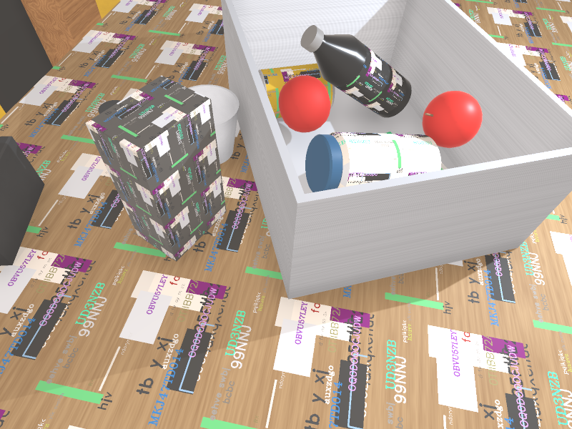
Is the bottle at x=358, y=71 farther from the camera than the box at x=164, y=163, or is it the other way around?

The bottle, it's more distant.

Camera distance of the jar at x=367, y=158?

It's roughly 399 millimeters from the lens.

is the camera less than 300 millimeters away from the point at x=464, y=411
True or false?

false

